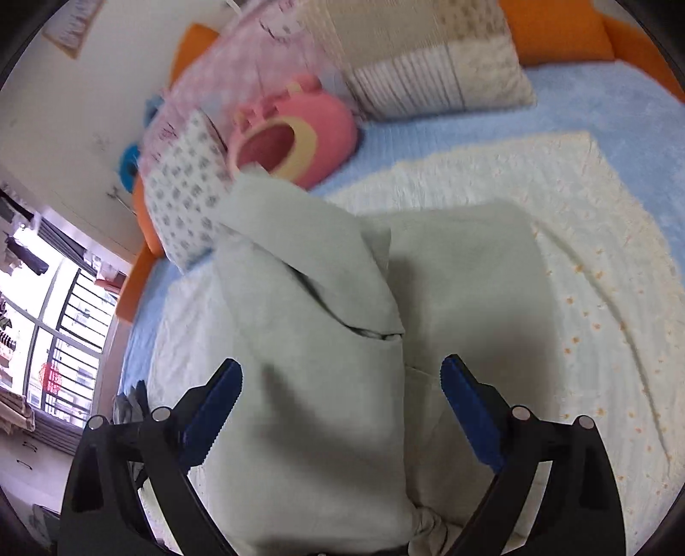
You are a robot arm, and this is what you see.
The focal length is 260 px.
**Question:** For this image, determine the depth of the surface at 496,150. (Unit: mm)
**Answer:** 304

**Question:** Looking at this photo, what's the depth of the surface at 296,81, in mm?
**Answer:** 438

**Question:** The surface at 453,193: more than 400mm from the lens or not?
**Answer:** No

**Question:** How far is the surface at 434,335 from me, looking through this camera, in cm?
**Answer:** 20.9

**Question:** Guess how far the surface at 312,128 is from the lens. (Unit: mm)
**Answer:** 446

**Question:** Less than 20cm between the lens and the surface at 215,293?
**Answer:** No

